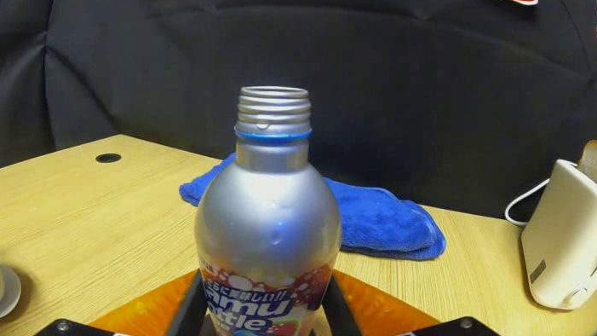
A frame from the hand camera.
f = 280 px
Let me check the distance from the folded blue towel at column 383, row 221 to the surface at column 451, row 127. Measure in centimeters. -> 16.3
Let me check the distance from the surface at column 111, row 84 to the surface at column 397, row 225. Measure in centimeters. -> 58.3
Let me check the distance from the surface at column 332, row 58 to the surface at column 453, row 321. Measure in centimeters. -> 32.8
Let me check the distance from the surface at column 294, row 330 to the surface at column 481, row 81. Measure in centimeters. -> 34.5
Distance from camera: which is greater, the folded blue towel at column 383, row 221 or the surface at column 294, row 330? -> folded blue towel at column 383, row 221
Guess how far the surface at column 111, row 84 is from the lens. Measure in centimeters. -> 44.2
